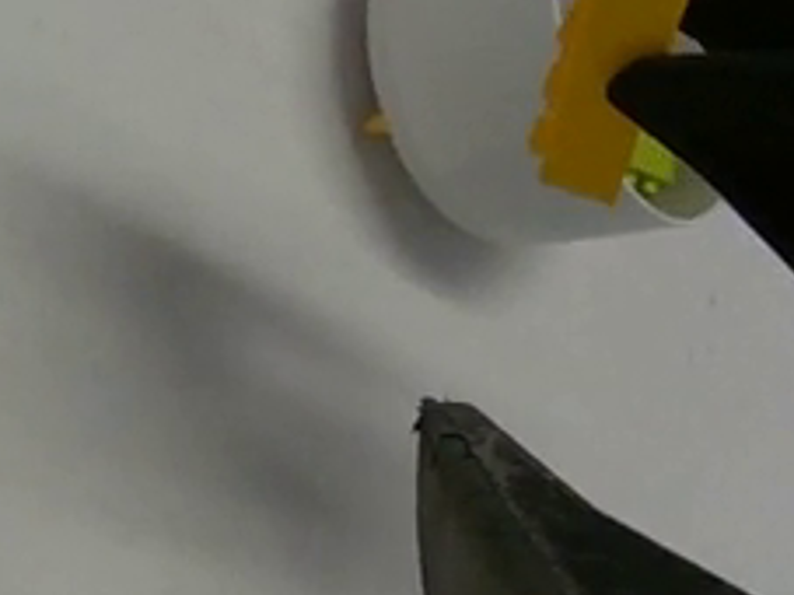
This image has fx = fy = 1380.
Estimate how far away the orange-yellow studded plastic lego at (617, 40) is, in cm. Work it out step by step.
Actual span ~ 1.9 cm
Opposite edges: (566, 22), (651, 53)
Span in pixels = sqrt((651 - 566)**2 + (53 - 22)**2) = 90 px
Distance from the camera = focal length * actual span / span in pixels = 1380 * 1.9 / 90 = 29.1 cm
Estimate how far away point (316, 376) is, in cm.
47.9
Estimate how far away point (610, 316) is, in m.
0.632
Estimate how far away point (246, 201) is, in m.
0.464
